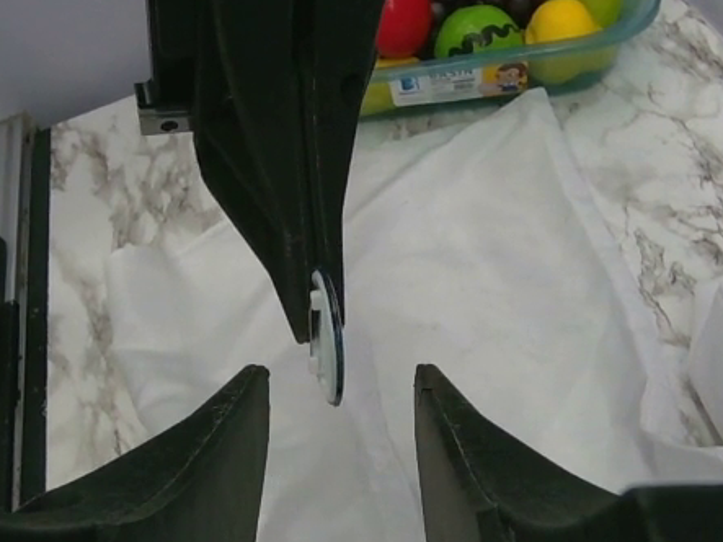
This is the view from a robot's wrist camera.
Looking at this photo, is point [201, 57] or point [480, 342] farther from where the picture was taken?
point [480, 342]
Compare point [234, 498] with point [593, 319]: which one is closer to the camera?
point [234, 498]
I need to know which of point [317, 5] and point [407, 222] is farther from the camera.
point [407, 222]
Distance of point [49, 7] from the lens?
71.1 cm
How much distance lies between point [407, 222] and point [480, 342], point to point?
13.5 cm
